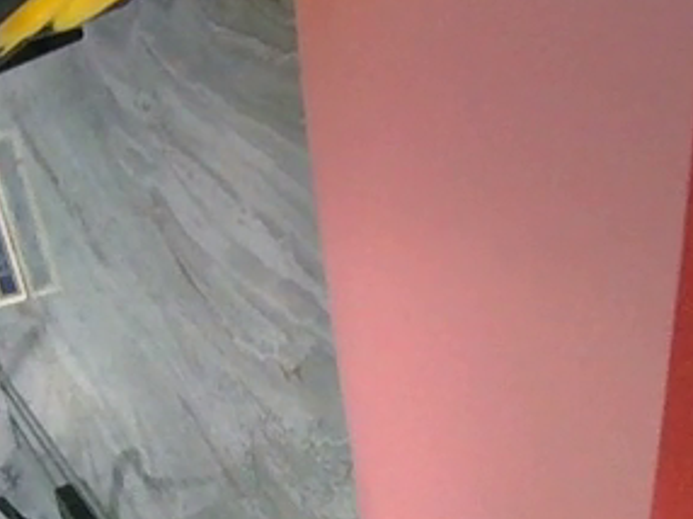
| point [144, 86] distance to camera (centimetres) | 24 |
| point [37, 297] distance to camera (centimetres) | 49 |
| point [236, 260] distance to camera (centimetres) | 22 |
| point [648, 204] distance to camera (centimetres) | 10 |
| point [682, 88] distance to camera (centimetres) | 9 |
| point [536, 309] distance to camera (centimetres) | 12 |
